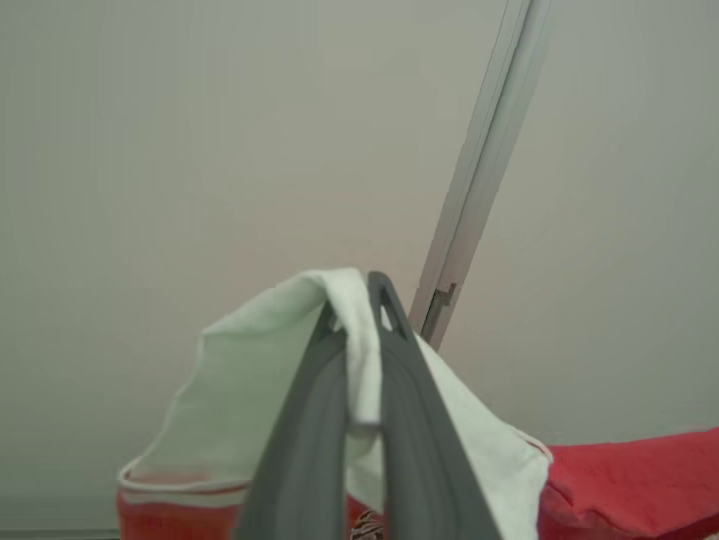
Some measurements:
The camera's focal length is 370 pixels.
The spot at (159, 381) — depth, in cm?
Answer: Relative to the camera, the spot at (159, 381) sits at a depth of 42.6 centimeters.
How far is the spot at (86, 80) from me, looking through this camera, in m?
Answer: The distance from the camera to the spot at (86, 80) is 0.318 meters.
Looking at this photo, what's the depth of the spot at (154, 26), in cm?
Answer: In camera coordinates, the spot at (154, 26) has a depth of 31.7 centimeters.
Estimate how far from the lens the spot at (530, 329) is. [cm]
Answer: The spot at (530, 329) appears at a camera distance of 53.2 centimeters.
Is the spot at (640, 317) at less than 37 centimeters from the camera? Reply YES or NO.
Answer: NO
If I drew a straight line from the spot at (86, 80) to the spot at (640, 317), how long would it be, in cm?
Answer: The 3D distance between the spot at (86, 80) and the spot at (640, 317) comes to 78.3 centimeters.
